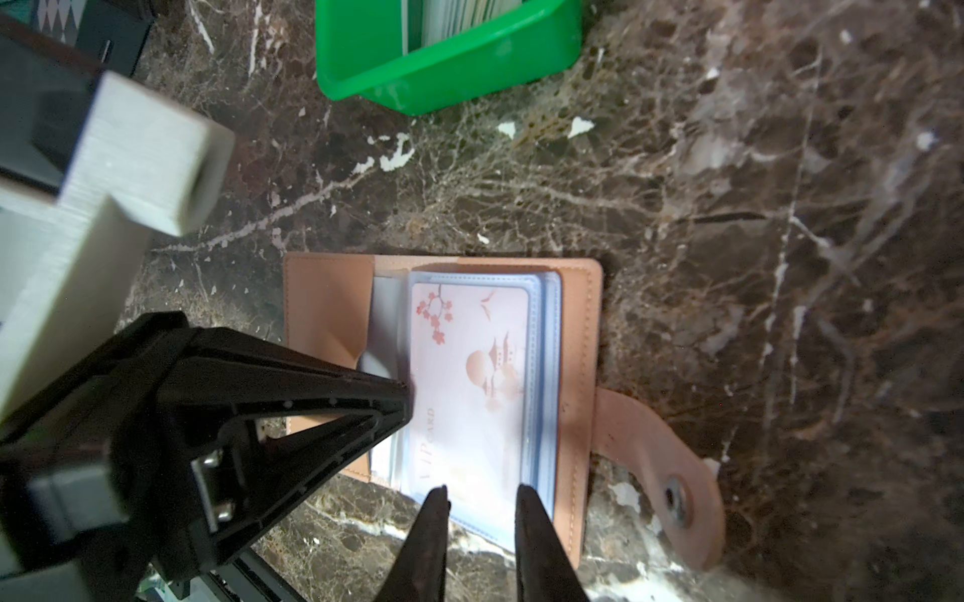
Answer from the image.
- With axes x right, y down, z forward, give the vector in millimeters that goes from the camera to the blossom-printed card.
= (-3, 3, 131)
